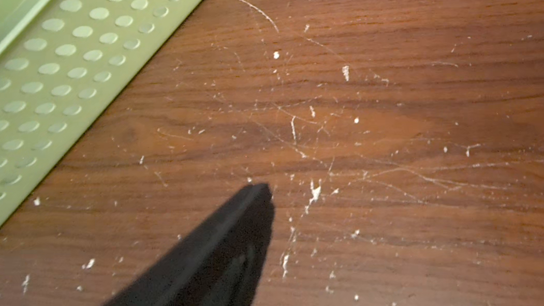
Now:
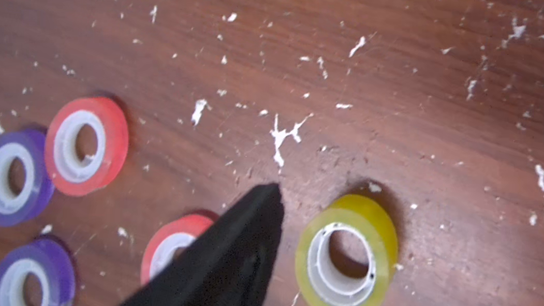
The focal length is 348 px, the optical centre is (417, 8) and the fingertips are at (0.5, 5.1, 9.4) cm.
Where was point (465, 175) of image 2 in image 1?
out of view
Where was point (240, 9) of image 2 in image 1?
[97, 253]
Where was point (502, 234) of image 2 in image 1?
out of view
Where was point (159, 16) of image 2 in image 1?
[28, 285]
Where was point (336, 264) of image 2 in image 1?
out of view
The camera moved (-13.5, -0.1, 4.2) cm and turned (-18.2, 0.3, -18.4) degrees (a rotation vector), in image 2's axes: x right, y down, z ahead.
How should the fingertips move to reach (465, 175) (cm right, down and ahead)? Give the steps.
In image 1: out of view, so can't triangulate
Depth ≈ 18.1 cm
Right of the camera ≈ 2.5 cm
Down from the camera ≈ 8.1 cm
Offset = (right, down, depth) − fingertips = (2.5, 8.1, 18.1) − (0.5, 5.1, 9.4) = (2.0, 3.0, 8.7) cm
Between the fingers? no
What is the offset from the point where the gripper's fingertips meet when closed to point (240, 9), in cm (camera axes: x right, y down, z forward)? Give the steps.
In image 1: (97, 253)
Lens distortion: small
Without the rotation = (97, 253) rotated by (18.2, -0.3, 18.4) degrees = (90, 21)
Shift in x = 90 − 240 = -150 px
Pixels from centre = 90 − 417 = -327 px
Depth = (focal length × move right − pixels from centre × move ahead) ÷ shift = (348 × (-13.5) − (-327) × 4.2) ÷ (-150) = (-4698 − (-1373.4)) ÷ (-150) = -3324.6 ÷ (-150) = 22.2 cm
Right of the camera = (x − centre x) × depth ÷ focal length = (240 − 417) × 22.2 ÷ 348 = -11.3 cm
Down from the camera = (y − centre y) × depth ÷ focal length = (9 − 8) × 22.2 ÷ 348 = 0.1 cm
Offset = (right, down, depth) − fingertips = (-11.3, 0.1, 22.2) − (0.5, 5.1, 9.4) = (-11.8, -5.0, 12.8) cm
Between the fingers? no
